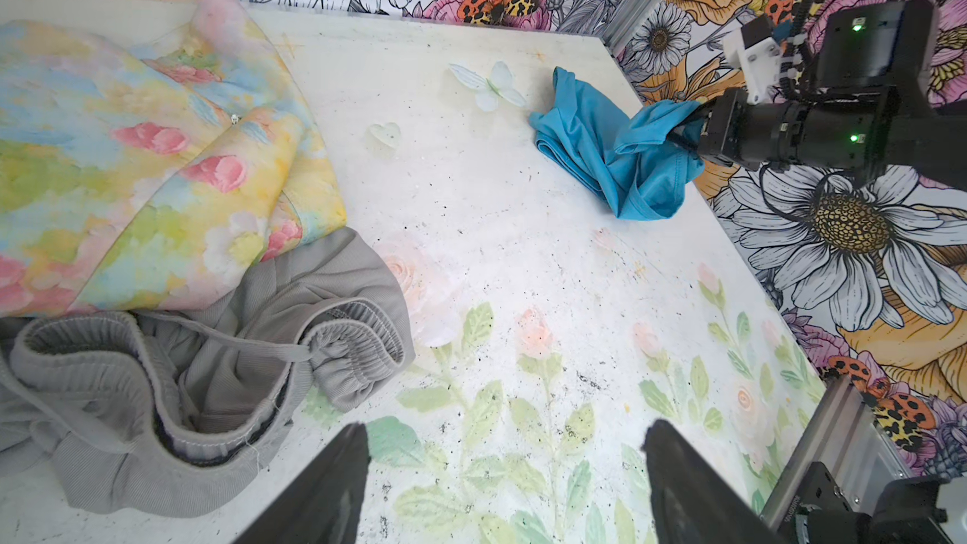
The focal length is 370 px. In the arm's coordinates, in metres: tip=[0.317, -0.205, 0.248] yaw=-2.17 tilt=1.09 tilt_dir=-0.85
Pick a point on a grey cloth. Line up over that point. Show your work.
Grey cloth: at (154, 400)
Going straight down, the gripper lands at: (366, 476)
Gap right in the picture ≈ -0.121 m
Gap up in the picture ≈ 0.030 m
Picture right, in the arm's axes = (cos(yaw), sin(yaw)) = (cos(-2.17), sin(-2.17)) = (-0.564, -0.826)
Picture up, in the arm's axes = (-sin(yaw), cos(yaw)) = (0.826, -0.564)
Move = gap right × picture right + gap up × picture up = -0.121 × (-0.564, -0.826) + 0.030 × (0.826, -0.564) = (0.093, 0.083) m
Goal = tip + move = (0.317, -0.205) + (0.093, 0.083) = (0.410, -0.122) m
Length of the move = √(0.093² + 0.083²) = 0.125 m
Lined up already (within 0.02 m)? 0.125 ≥ 0.02, so no
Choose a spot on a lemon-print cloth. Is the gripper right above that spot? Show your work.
Lemon-print cloth: at (161, 173)
Going straight down, the gripper lands at: (366, 476)
Gap right in the picture ≈ -0.158 m
Gap up in the picture ≈ 0.144 m
Picture right, in the arm's axes = (cos(yaw), sin(yaw)) = (cos(-2.17), sin(-2.17)) = (-0.564, -0.826)
Picture up, in the arm's axes = (-sin(yaw), cos(yaw)) = (0.826, -0.564)
Move = gap right × picture right + gap up × picture up = -0.158 × (-0.564, -0.826) + 0.144 × (0.826, -0.564) = (0.208, 0.049) m
Goal = tip + move = (0.317, -0.205) + (0.208, 0.049) = (0.525, -0.156) m
Length of the move = √(0.208² + 0.049²) = 0.214 m
Lined up (within 0.02 m)? 0.214 ≥ 0.02, so no
